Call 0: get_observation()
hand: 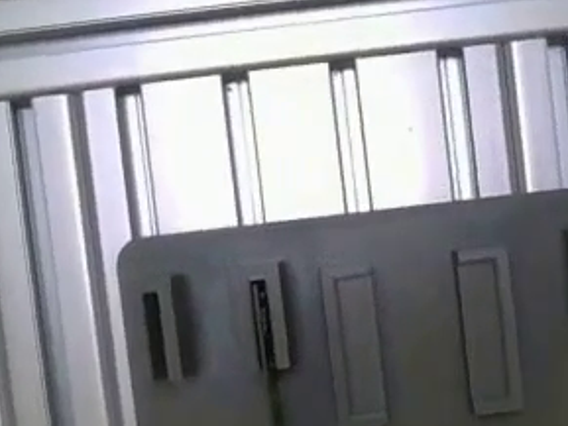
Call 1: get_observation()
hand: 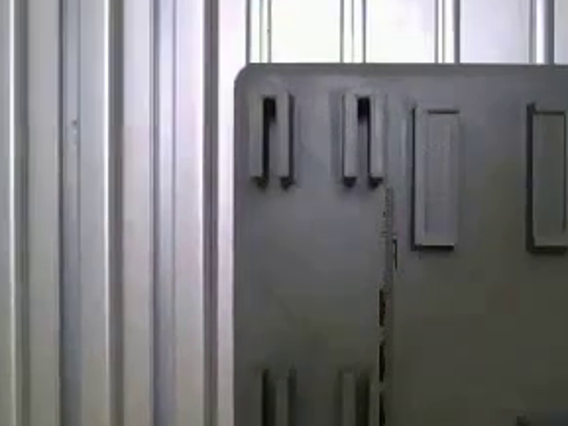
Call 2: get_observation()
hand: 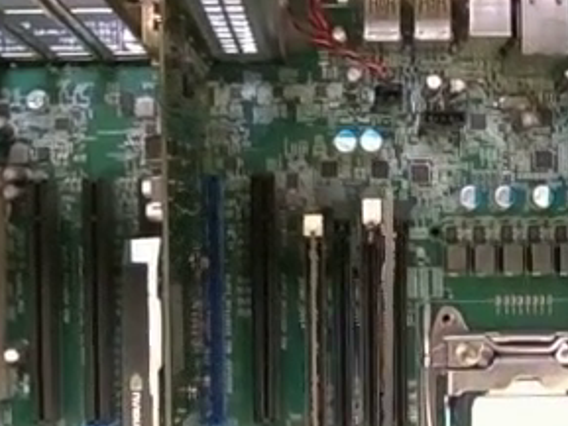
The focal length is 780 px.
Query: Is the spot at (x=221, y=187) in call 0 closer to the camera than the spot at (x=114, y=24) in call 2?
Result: no
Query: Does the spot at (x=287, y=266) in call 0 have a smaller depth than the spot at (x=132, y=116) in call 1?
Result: yes
